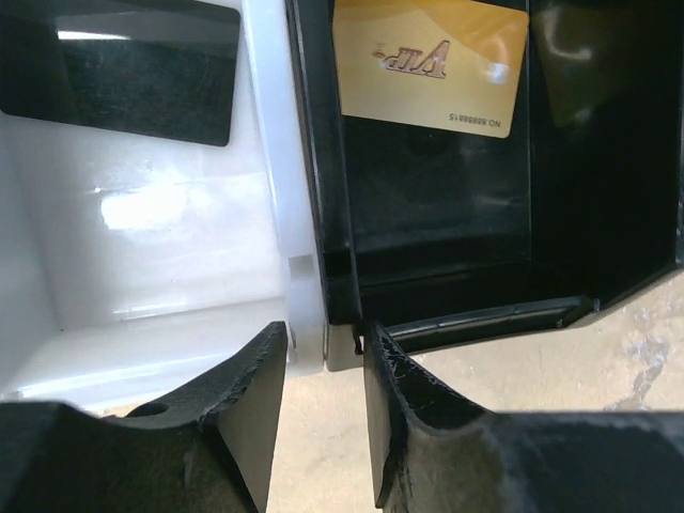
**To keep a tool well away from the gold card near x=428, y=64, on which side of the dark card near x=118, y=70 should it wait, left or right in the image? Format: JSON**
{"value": "left"}

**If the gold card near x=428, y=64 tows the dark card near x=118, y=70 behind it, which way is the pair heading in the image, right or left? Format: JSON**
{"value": "right"}

